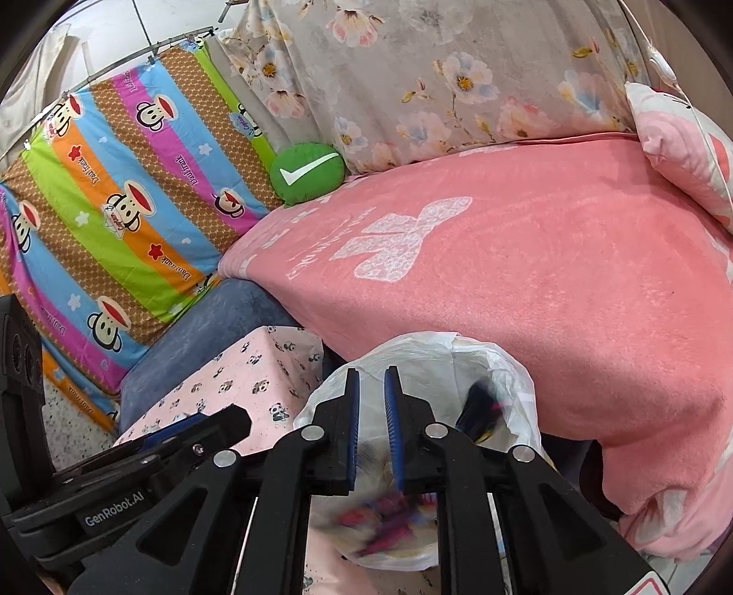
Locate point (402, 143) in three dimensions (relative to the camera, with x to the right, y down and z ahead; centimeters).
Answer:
(12.6, -61.9, 93.3)

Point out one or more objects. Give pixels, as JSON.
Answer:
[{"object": "striped monkey-print cloth", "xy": [114, 206]}]

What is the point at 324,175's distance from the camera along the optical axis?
1.175m

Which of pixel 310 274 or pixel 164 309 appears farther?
pixel 164 309

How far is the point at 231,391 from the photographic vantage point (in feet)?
1.484

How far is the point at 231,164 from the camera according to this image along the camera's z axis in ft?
3.443

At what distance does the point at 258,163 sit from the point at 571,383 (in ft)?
4.602

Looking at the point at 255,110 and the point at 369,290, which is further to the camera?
the point at 255,110

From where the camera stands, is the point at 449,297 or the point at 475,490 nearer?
the point at 475,490

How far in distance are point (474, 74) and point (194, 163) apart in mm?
1095

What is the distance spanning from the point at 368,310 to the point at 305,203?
94.1cm

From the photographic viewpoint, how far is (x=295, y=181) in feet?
3.874

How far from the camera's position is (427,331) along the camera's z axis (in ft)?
1.094

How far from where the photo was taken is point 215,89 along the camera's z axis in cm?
87.2

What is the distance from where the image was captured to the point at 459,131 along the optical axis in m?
0.755

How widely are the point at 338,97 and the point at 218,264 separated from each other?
0.865 metres

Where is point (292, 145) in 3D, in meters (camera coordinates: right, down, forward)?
(-0.370, -0.800, 1.198)

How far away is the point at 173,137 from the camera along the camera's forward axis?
32.06 inches
